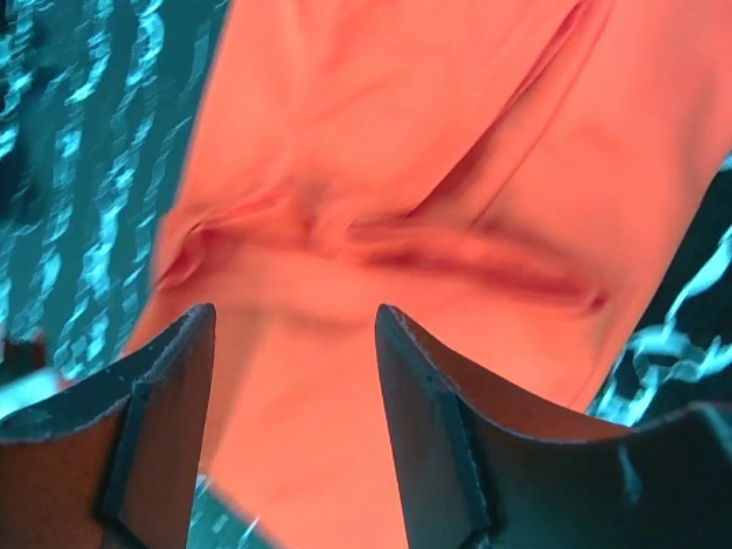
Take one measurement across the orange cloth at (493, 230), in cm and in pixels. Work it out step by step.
Actual size: about 24.8 cm
Edges: (196, 138), (657, 282)
Size in the image = sqrt((657 - 196)^2 + (282 - 138)^2) = 483 px
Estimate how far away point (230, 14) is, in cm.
31.8
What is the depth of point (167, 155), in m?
0.347
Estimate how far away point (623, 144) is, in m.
0.212
